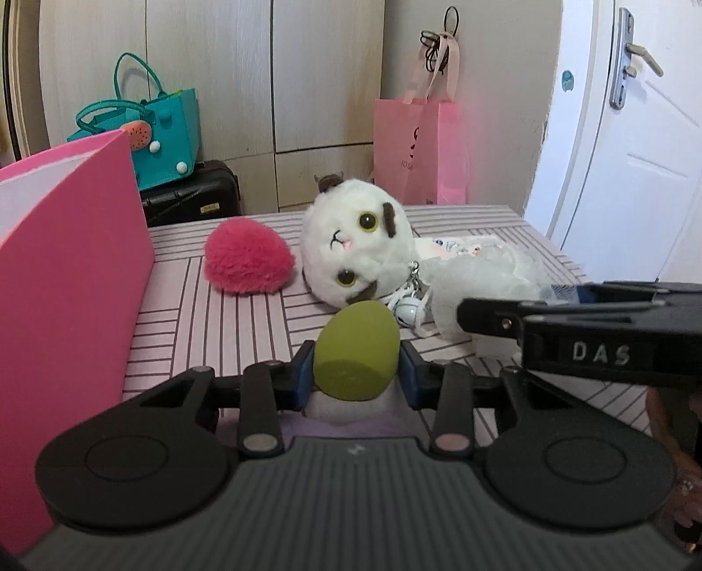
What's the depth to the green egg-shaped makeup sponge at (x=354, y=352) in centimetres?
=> 13.1
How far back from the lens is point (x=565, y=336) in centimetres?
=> 9.0
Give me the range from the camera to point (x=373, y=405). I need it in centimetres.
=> 15.3
